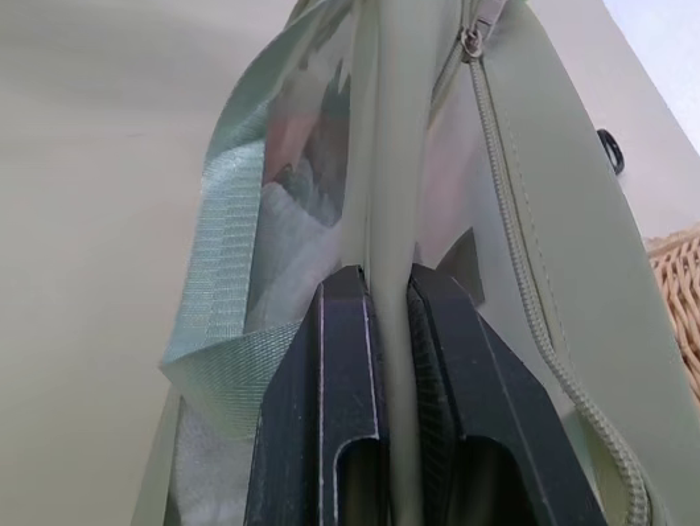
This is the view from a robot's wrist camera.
How much more remote from the camera is the spot at pixel <510, 36> than the spot at pixel <544, 292> in cm? Leave out the unit.
3.0
Find the distance between the spot at pixel <544, 292> and the spot at pixel <328, 372>. Report lengths in cm. Leave out the unit.
5.6
farther from camera: the spot at pixel <391, 7> or the spot at pixel <440, 353>?
spot at pixel <391, 7>
Which is further off, the spot at pixel <499, 402> or the spot at pixel <614, 184>?
spot at pixel <614, 184>
I'd like the distance from the camera to the spot at pixel <328, 372>. Report lengths in cm. Leave out the unit.
6.5
Estimate the true distance between the spot at pixel <440, 353> and the spot at pixel <510, 36>. Report lengths in cm. Leave out the unit.
10.0
Can you estimate how far the spot at pixel <614, 184> is from the spot at pixel <499, 402> in cm? Leave out the unit.
8.0
